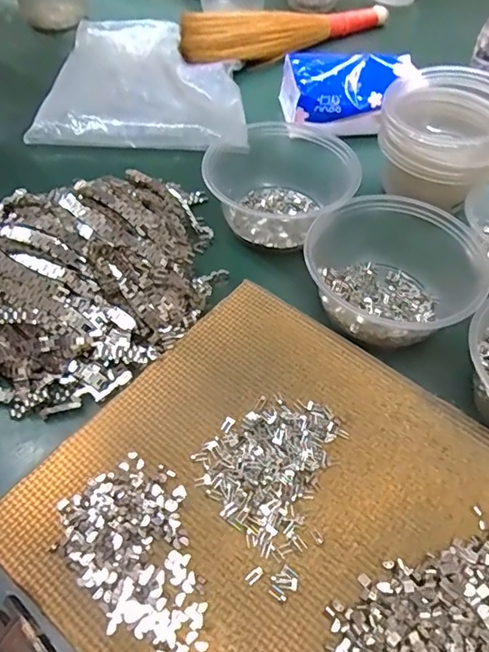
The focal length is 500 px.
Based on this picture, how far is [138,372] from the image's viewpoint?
0.37 m

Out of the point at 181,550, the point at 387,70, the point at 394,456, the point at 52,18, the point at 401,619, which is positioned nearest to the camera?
the point at 401,619

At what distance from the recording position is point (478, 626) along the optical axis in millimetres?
265

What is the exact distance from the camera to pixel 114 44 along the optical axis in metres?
0.64

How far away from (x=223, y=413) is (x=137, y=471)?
7.0 cm

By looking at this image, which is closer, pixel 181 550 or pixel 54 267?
pixel 181 550

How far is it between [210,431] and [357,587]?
0.13 meters

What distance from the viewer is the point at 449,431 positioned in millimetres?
352

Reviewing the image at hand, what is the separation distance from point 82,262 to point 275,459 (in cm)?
19.9

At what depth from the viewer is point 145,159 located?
21.75 inches

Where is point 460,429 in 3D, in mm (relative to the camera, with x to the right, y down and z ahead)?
(151, 72, 353)

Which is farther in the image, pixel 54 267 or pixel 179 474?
pixel 54 267

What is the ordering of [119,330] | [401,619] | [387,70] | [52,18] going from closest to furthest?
[401,619], [119,330], [387,70], [52,18]

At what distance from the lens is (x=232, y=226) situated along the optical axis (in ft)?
1.54

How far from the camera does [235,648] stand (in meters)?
0.27

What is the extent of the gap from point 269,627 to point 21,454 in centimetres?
19.1

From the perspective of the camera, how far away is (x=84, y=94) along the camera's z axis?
22.35 inches

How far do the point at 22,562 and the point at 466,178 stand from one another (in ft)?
1.45

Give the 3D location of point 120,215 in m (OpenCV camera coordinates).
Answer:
(-0.098, -0.087, 0.400)

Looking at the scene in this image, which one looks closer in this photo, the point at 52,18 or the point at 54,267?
the point at 54,267

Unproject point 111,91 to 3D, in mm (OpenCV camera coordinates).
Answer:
(-150, -264, 569)

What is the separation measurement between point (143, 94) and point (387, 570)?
52.4cm

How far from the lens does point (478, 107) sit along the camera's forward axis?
0.46 meters
